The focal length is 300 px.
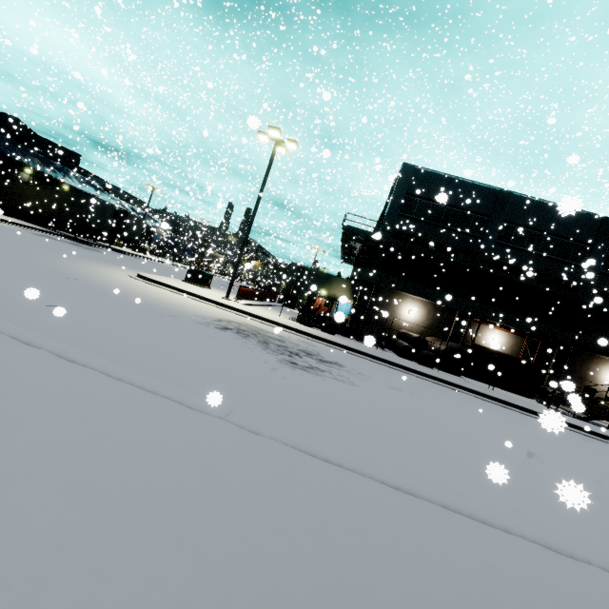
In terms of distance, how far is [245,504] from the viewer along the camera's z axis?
2.28 m

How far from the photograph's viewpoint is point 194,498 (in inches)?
86.1

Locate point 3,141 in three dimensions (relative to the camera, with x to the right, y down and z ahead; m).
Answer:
(-31.14, -16.87, 31.48)

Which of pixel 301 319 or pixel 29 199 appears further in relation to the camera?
pixel 29 199

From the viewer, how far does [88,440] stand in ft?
7.89

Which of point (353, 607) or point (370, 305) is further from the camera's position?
point (370, 305)

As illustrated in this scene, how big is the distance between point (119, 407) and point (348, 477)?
95.2 inches

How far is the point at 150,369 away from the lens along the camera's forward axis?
4.90 metres

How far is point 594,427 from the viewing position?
14930mm

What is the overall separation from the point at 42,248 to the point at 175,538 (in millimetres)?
19178

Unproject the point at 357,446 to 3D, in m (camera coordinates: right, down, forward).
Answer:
(0.79, 2.13, 4.55)

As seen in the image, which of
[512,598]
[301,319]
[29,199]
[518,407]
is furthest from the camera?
[29,199]

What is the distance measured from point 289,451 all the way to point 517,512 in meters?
3.44

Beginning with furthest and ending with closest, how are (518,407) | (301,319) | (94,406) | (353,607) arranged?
(301,319), (518,407), (94,406), (353,607)

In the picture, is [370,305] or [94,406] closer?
[94,406]

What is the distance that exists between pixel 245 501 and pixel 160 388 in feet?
6.24

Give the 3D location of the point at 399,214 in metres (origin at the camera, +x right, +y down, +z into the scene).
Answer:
(8.01, -7.60, 25.75)

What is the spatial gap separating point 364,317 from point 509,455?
19.4 meters

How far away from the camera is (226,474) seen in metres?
2.54

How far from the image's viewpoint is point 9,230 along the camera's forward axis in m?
19.0

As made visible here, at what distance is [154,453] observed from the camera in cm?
251

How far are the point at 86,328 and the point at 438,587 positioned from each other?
6483 mm

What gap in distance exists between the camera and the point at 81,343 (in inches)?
198
